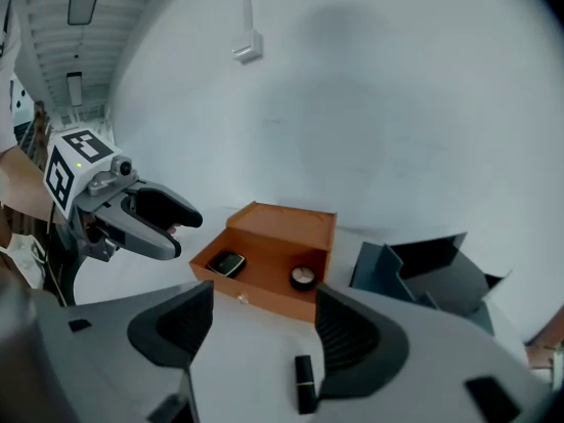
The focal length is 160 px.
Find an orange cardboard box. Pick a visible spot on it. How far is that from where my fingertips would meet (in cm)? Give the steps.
Where the fingertips would meet: at (253, 283), depth ≈ 10.7 cm
Orange cardboard box: at (276, 239), depth ≈ 31.8 cm
Ahead = object depth − fingertip depth = 31.8 − 10.7 = 21.1 cm
Right of the fingertips ≈ 3.6 cm
Down from the fingertips ≈ 0.7 cm
Distance = √(ahead² + right² + down²) = √(21.1² + 3.6² + 0.7²) = 21.4 cm
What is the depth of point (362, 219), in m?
0.396
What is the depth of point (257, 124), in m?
0.471
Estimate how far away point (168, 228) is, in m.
0.204
